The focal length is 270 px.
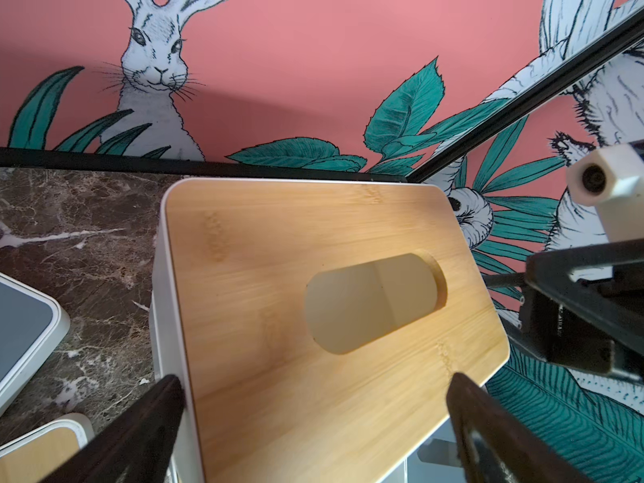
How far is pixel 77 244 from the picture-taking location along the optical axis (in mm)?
305

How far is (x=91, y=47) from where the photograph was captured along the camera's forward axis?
0.849 feet

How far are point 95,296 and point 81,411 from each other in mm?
108

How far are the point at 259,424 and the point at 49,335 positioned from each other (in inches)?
10.03

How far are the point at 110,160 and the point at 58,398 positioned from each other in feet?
0.911

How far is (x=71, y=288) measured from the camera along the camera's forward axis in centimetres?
29.0

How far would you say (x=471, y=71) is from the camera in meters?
0.466

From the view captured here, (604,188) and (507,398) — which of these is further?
(507,398)

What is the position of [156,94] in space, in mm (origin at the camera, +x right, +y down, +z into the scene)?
(-206, -171, 324)

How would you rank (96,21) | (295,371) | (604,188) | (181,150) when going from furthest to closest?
(181,150) > (96,21) > (604,188) > (295,371)

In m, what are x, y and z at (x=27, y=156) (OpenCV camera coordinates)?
(-0.360, -0.098, 0.314)

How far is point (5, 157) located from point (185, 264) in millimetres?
393

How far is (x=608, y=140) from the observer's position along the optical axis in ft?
1.643

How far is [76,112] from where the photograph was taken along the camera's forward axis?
1.012ft

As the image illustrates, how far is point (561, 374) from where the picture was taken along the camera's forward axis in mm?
583

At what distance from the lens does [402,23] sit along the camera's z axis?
344 mm

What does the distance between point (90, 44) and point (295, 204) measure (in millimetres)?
298

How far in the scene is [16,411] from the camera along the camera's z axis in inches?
9.49

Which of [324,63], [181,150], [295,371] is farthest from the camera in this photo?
[181,150]

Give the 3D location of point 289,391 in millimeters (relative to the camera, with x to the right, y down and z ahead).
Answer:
(-13, 54, 105)

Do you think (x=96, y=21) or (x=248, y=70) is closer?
(x=96, y=21)

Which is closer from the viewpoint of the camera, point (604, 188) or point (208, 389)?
point (208, 389)

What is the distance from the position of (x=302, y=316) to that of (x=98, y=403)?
0.296 metres
